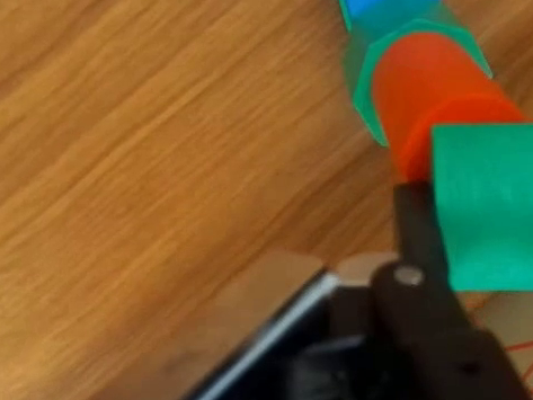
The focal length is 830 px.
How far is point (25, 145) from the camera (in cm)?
31.6
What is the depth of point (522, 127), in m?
0.167
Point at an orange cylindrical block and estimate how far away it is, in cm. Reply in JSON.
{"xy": [433, 90], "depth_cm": 19.3}
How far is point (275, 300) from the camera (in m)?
0.116
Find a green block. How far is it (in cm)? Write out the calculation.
Location: (507, 169)
Edges: (511, 124), (511, 290)
Size in the image = 290 - 124 = 166 px
Physical size ~ 3.3 cm
Distance from the camera = focal length * physical size / size in the image = 830 * 3.3 / 166 = 16.5 cm
